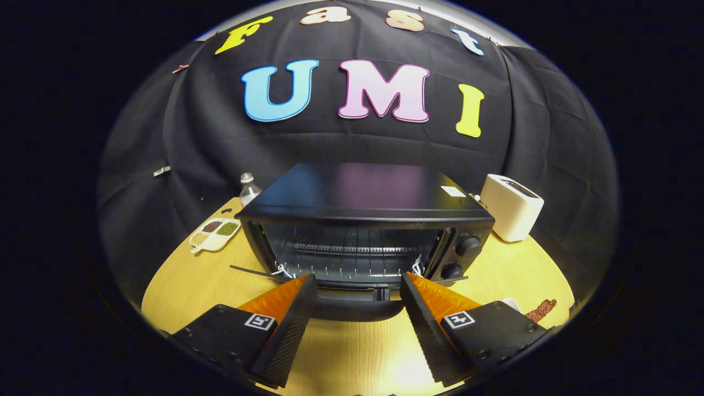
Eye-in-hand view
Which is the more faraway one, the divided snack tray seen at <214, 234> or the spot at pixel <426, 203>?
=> The divided snack tray seen at <214, 234>
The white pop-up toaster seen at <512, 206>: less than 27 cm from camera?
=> No
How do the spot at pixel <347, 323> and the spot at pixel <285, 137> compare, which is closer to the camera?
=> The spot at pixel <347, 323>
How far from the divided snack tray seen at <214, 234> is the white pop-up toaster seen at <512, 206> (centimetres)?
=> 82.5 cm
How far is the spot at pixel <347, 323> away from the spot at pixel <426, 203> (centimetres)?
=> 23.4 cm
